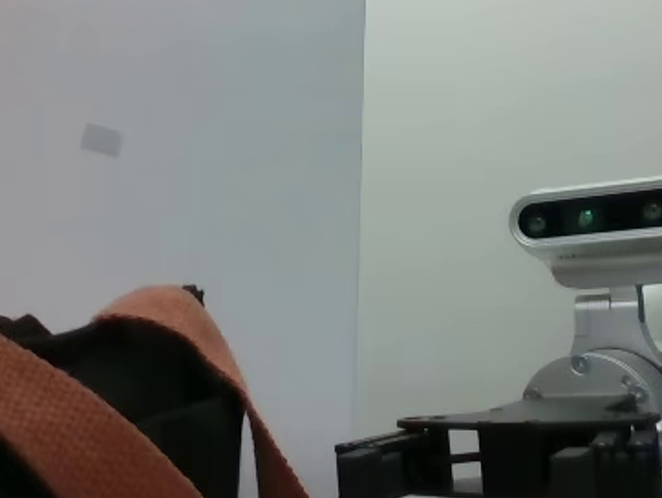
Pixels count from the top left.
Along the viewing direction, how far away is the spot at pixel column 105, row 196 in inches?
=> 32.0 in
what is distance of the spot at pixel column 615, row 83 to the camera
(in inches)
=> 72.3 in
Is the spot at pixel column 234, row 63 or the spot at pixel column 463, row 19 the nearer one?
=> The spot at pixel column 234, row 63
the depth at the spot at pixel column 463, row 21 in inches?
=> 72.4 in
